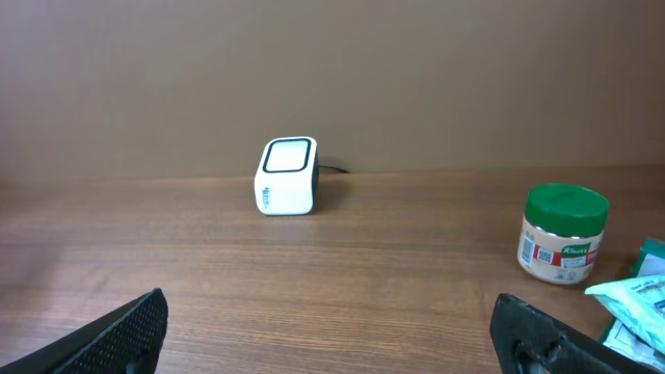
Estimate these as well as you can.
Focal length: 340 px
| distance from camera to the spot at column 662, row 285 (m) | 0.275 |
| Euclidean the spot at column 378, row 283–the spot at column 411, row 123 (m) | 0.318 |
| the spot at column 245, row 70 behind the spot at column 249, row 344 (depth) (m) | 0.278 |
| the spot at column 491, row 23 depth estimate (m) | 0.497 |
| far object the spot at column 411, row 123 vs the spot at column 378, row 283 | spot at column 411, row 123 |
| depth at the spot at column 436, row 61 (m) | 0.534 |
